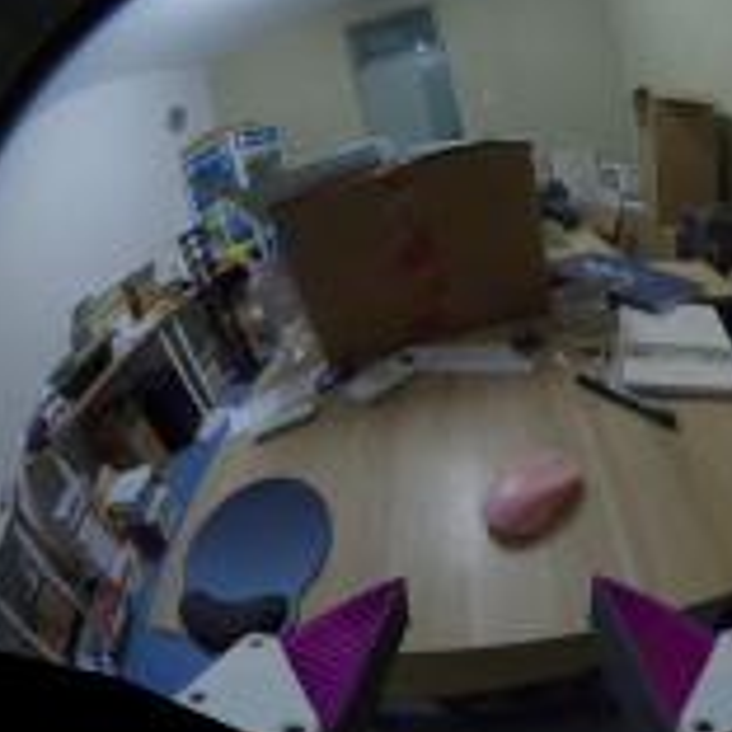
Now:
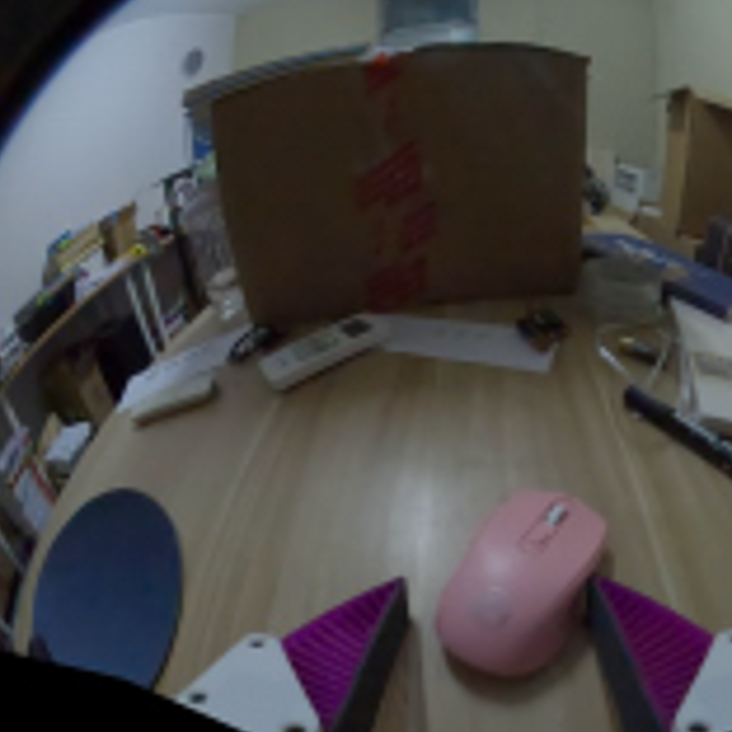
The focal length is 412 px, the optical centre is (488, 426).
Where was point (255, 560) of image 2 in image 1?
[377, 494]
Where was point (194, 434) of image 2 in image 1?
[310, 439]
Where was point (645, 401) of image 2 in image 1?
[589, 379]
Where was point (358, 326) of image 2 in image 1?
[409, 356]
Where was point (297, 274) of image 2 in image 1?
[358, 326]
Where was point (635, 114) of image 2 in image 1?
[607, 110]
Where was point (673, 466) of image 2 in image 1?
[606, 415]
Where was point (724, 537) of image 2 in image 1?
[635, 448]
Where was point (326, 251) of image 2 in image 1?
[376, 309]
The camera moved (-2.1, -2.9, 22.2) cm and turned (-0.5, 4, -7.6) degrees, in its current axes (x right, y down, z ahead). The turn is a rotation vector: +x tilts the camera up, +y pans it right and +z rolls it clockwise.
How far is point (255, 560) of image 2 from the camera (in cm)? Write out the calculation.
Match in image 1: (377, 494)
Lens distortion: too large to triangulate
Estimated depth: about 21.3 cm
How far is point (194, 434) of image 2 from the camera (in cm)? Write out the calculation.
Match in image 1: (310, 439)
Lens distortion: too large to triangulate
Estimated depth: about 30.7 cm
